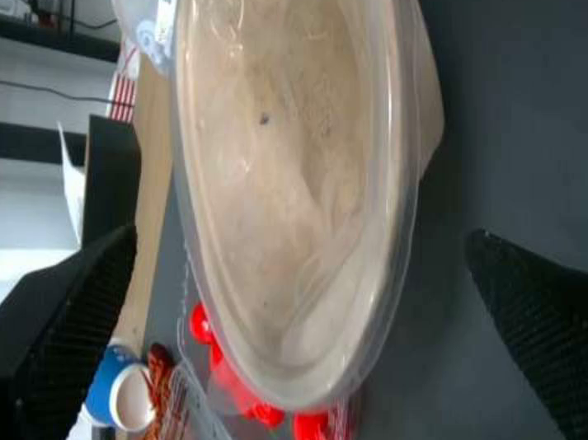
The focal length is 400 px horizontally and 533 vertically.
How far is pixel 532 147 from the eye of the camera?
0.146 metres

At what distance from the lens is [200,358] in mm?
327

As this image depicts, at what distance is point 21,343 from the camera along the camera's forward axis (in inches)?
2.87

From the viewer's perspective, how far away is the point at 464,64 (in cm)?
16.7

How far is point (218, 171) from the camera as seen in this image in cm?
22.0

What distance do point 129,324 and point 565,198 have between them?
26.04 inches

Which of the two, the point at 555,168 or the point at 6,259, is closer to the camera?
the point at 555,168

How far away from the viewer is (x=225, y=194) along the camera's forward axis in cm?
21.4

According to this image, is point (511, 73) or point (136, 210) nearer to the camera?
point (511, 73)

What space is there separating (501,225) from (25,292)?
0.154 m

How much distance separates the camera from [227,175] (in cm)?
21.8

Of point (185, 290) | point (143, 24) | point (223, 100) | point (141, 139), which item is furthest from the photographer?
point (141, 139)

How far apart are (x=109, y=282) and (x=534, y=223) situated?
14.0 cm

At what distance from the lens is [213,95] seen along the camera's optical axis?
22.9cm

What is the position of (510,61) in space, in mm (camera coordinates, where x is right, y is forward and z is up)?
(79, 152, 44)

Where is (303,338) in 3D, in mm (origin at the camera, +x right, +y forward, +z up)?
(3, 148, -33)

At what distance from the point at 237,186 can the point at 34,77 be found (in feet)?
3.364

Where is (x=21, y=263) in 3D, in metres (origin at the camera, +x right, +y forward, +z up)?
(-0.482, 0.666, -0.058)

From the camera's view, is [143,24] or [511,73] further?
[143,24]

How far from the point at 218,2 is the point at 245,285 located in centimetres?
12.6

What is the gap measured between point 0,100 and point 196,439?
32.28 inches

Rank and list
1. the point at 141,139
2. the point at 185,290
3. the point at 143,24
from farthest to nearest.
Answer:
the point at 141,139
the point at 185,290
the point at 143,24

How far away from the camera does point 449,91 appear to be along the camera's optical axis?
0.568ft
